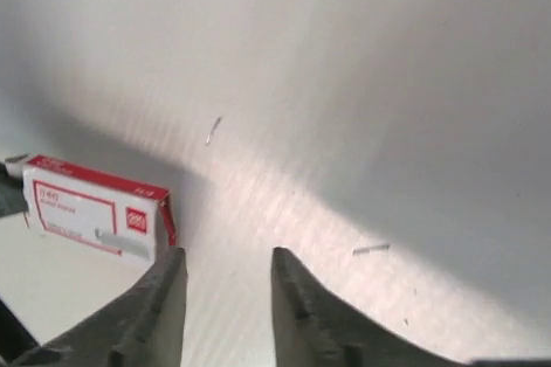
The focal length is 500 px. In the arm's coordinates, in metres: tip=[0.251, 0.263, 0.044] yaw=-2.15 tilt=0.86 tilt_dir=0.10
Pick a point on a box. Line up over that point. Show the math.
Box: at (100, 209)
Going straight down, the gripper lands at: (289, 225)
Gap right in the picture ~ -0.073 m
Gap up in the picture ~ -0.001 m
Picture right, in the arm's axes = (cos(yaw), sin(yaw)) = (cos(-2.15), sin(-2.15)) = (-0.547, -0.837)
Picture up, in the arm's axes = (-sin(yaw), cos(yaw)) = (0.837, -0.547)
Move = gap right * picture right + gap up * picture up = -0.073 * (-0.547, -0.837) + (-0.001) * (0.837, -0.547) = (0.039, 0.062) m
Target = tip + move = (0.251, 0.263) + (0.039, 0.062) = (0.290, 0.325) m
Distance to move = sqrt(0.039**2 + 0.062**2) = 0.073 m
Lined up already (within 0.02 m)? 0.073 >= 0.02, so no
